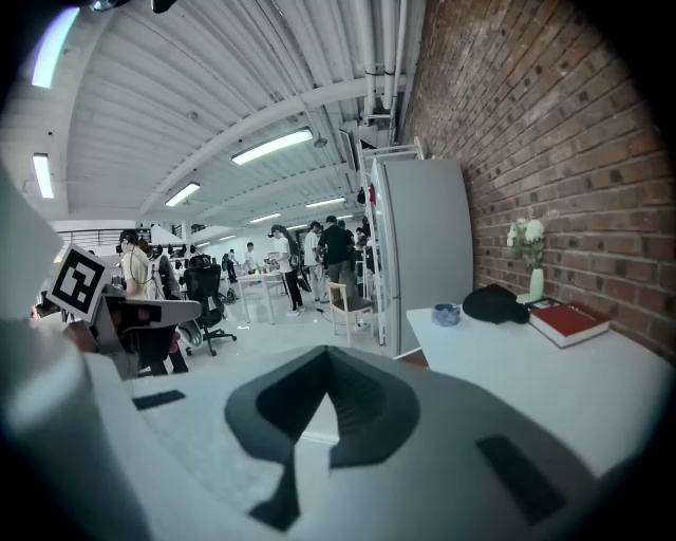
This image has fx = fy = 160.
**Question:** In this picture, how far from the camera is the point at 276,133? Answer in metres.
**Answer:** Seen from the camera, the point at 276,133 lies at a depth of 1.874 m.

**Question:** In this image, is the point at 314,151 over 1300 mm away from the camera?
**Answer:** Yep

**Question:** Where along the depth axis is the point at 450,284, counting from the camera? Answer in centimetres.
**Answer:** From the lens, the point at 450,284 is about 84.8 cm away.

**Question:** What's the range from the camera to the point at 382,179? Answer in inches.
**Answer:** The point at 382,179 lies at roughly 33.0 in from the camera.

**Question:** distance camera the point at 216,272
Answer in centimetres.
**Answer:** From the lens, the point at 216,272 is about 172.0 cm away.

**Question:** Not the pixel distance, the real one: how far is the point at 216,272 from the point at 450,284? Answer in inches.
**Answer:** Going straight from the point at 216,272 to the point at 450,284 covers 91.8 in.

